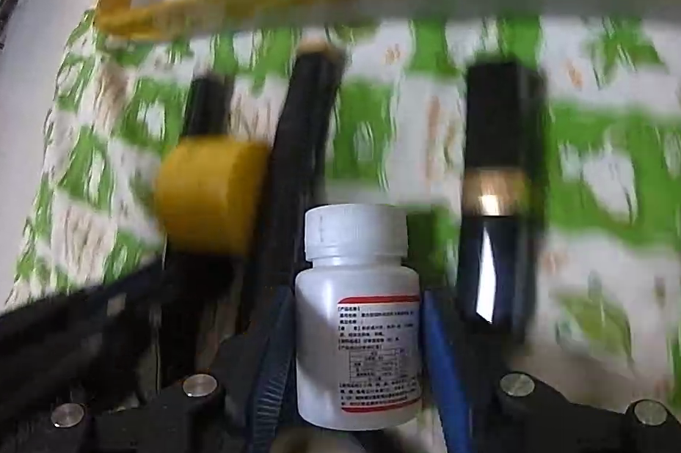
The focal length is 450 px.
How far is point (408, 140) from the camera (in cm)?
13.9
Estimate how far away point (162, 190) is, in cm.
14.0
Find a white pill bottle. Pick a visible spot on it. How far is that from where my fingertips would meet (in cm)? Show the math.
Where the fingertips would meet: at (363, 305), depth ≈ 12.9 cm
White pill bottle: at (359, 319), depth ≈ 10.2 cm
Ahead = object depth - fingertip depth = 10.2 - 12.9 = -2.7 cm
Right of the fingertips ≈ -0.1 cm
Down from the fingertips ≈ -0.4 cm
Distance = √(ahead² + right² + down²) = √((-2.7)² + (-0.1)² + (-0.4)²) = 2.7 cm
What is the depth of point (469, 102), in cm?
12.0
